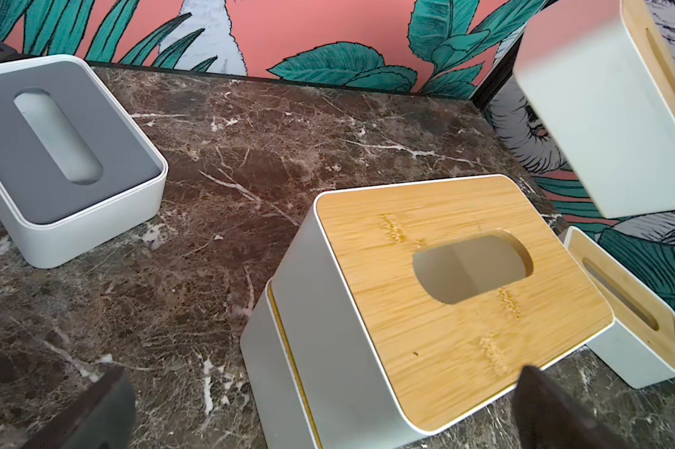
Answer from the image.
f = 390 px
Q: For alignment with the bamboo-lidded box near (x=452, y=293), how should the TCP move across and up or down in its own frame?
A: To center the bamboo-lidded box near (x=452, y=293) on the tool axis, the gripper moves 8.0 cm to the right and 8.2 cm down.
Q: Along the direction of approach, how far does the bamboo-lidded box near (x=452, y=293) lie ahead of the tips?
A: 11.6 cm or so.
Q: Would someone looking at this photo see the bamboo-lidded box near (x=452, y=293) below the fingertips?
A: No.
